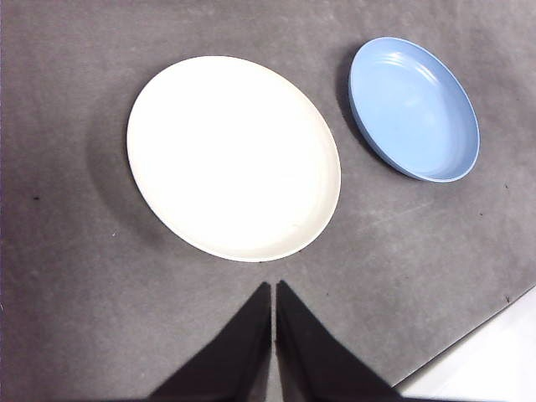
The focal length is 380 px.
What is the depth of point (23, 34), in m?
0.322
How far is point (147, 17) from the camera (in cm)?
38.1
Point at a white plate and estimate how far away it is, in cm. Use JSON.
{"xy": [233, 157], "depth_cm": 36.2}
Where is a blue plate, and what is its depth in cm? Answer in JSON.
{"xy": [414, 113], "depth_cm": 49.9}
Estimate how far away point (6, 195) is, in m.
0.278
